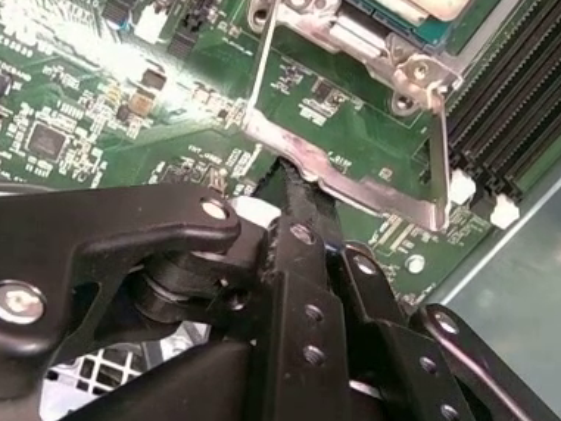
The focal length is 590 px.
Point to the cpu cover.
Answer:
(376, 195)

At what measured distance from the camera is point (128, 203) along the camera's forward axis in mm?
100

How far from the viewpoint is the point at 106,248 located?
0.087 metres

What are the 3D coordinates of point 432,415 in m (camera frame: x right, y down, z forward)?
(0.021, 0.029, 0.082)

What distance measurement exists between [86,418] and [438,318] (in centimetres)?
7.9

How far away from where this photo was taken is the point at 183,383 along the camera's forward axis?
74mm

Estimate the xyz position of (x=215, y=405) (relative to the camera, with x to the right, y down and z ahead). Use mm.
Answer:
(-8, 25, 74)

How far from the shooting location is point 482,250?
0.232 metres

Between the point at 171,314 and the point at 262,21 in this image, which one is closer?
the point at 171,314

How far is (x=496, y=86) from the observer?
197 mm

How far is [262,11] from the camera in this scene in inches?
7.23

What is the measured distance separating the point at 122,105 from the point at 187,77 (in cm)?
2.4

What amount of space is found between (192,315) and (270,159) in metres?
0.108

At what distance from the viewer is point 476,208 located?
0.670 ft

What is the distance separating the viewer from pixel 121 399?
0.223 ft

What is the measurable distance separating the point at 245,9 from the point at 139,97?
0.045 meters

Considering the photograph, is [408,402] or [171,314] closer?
[408,402]

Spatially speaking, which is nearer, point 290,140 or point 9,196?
point 9,196
